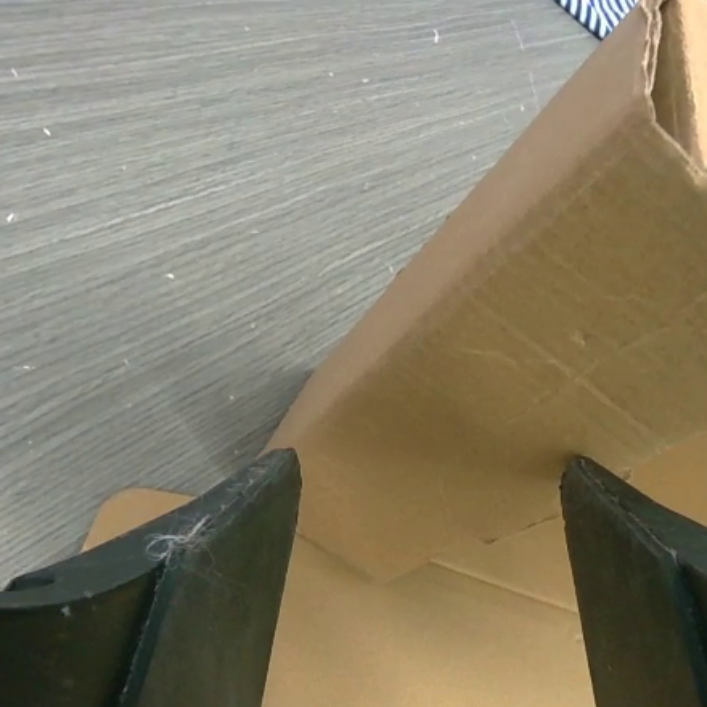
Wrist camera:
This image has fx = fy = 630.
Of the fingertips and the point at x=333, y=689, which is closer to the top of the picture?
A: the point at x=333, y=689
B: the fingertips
B
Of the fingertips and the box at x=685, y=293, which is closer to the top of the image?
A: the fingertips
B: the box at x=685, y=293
B
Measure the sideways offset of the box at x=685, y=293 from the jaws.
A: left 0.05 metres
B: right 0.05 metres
B
